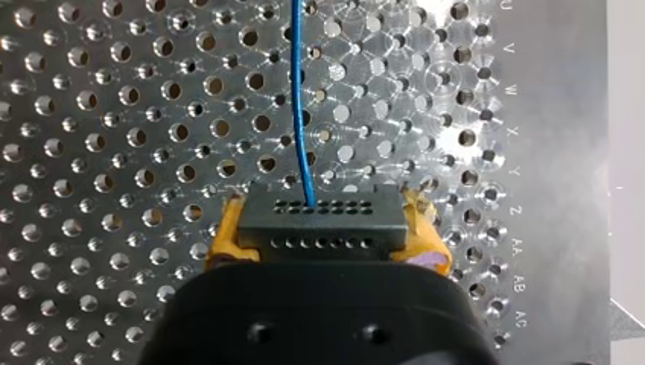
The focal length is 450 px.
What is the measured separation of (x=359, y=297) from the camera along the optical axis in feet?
0.258

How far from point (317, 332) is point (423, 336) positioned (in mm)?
17

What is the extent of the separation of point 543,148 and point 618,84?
0.052 m

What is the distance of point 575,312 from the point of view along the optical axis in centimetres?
24.8

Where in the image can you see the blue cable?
(297, 99)

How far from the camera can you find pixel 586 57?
0.226 meters

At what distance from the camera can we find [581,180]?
0.236 m

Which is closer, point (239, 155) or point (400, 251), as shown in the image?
point (400, 251)

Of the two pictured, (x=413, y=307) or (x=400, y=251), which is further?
(x=400, y=251)

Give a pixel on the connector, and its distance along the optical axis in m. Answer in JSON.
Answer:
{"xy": [324, 218], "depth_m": 0.118}

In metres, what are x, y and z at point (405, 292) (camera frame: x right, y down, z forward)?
(0.015, 0.018, 0.079)

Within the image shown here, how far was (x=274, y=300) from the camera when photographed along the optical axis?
0.257 ft

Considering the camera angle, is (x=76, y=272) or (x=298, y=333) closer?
(x=298, y=333)

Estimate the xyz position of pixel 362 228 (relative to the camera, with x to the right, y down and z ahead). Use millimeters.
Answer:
(10, 10, 114)

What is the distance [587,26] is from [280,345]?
0.756 ft

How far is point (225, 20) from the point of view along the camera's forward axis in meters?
0.216

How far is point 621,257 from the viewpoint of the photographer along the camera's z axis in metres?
0.257

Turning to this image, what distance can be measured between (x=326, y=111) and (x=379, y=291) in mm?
156

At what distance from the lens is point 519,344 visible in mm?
250
